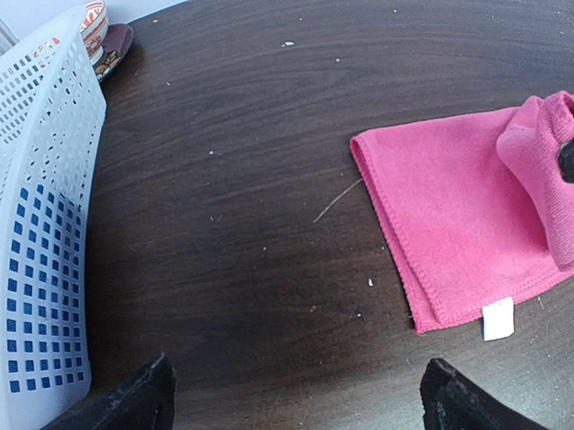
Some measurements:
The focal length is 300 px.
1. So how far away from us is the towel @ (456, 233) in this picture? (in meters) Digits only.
0.181
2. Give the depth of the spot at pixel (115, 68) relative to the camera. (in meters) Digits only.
0.289
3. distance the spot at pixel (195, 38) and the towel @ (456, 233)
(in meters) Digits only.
0.325
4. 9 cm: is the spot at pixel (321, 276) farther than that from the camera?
Yep
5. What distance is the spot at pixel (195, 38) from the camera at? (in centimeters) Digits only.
28.6
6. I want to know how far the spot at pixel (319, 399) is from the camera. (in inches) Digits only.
6.4
